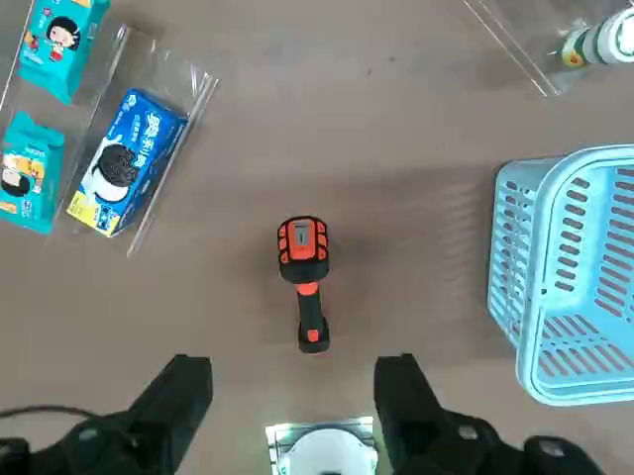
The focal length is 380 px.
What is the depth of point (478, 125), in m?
0.544
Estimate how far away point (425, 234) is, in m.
0.595
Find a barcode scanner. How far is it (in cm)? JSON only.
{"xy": [303, 267], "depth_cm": 50.5}
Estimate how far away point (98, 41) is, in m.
0.469
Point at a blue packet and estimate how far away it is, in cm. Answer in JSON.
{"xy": [124, 163], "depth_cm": 45.9}
